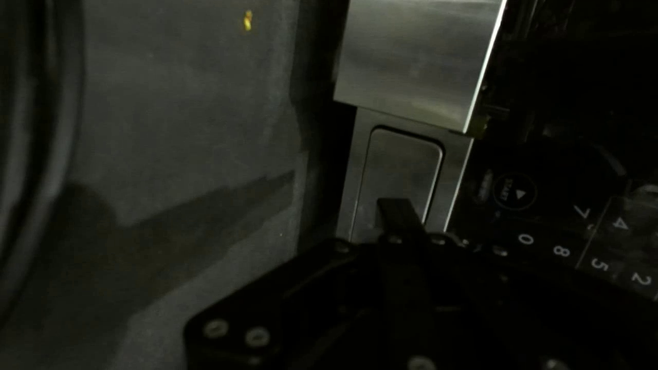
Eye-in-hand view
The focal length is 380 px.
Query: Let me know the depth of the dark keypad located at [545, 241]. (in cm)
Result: 14.8 centimetres from the camera.
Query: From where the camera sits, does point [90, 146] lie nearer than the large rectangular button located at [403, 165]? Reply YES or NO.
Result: YES
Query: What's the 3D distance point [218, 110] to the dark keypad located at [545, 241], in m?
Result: 0.132 metres
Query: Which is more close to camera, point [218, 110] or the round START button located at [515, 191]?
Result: That's point [218, 110].
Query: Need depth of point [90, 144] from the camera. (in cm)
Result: Maybe 9.4 centimetres.
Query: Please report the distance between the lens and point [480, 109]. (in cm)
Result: Roughly 13.0 centimetres.
